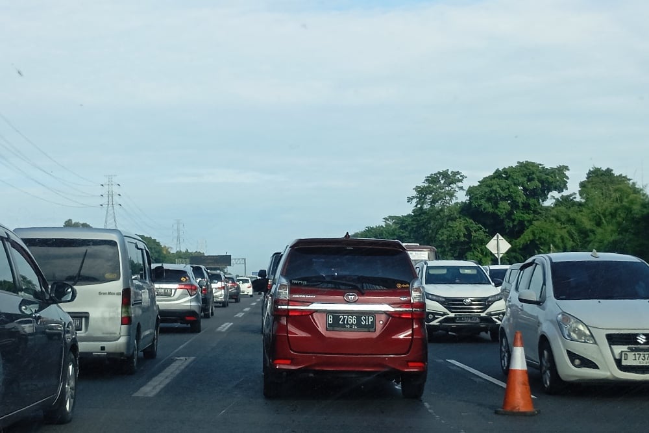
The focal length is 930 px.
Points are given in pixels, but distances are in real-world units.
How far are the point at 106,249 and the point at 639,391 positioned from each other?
7089 mm

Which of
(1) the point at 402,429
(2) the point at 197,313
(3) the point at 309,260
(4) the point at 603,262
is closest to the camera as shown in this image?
(1) the point at 402,429

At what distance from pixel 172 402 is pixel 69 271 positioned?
3072mm

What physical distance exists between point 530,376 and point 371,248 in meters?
4.43

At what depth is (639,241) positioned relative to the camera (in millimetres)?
42781

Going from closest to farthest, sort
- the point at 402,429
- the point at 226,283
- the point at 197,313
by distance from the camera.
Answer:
1. the point at 402,429
2. the point at 197,313
3. the point at 226,283

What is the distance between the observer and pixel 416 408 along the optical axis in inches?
392

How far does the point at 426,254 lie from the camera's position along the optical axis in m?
43.8

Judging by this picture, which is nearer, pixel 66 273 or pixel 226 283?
pixel 66 273

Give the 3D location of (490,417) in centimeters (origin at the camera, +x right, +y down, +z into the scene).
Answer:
(166, 200, 934)

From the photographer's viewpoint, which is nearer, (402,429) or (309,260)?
(402,429)

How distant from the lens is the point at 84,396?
10.8m

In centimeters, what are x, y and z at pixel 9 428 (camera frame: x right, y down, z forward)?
(-285, 192, 845)

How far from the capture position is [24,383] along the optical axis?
23.7 feet

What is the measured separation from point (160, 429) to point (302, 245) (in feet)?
8.88

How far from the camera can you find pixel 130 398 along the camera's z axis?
10.6 metres

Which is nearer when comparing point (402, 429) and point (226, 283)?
point (402, 429)

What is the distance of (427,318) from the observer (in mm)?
19906

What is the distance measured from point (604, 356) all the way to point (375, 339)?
2627mm

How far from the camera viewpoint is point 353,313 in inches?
386

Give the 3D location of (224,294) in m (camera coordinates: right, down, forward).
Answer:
(-4.78, 3.71, 44.56)

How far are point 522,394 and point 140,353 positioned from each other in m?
8.69

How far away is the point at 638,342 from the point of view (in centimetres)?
1034
